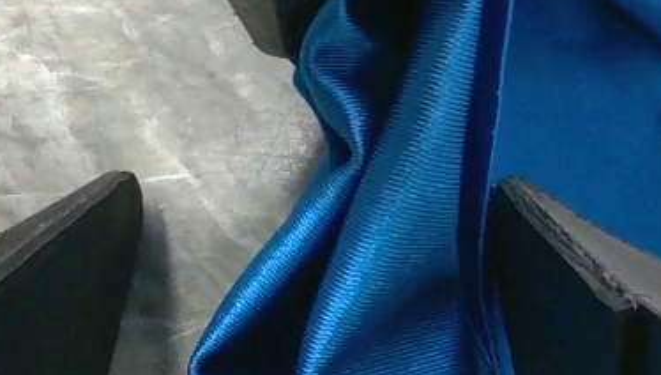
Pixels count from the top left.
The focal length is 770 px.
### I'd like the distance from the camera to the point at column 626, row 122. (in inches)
6.8

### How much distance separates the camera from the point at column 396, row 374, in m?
0.120

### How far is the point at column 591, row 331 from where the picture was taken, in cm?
9.0

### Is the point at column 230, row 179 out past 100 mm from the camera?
yes

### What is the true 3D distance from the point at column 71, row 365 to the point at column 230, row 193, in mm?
55

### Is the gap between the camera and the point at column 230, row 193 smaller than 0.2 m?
yes

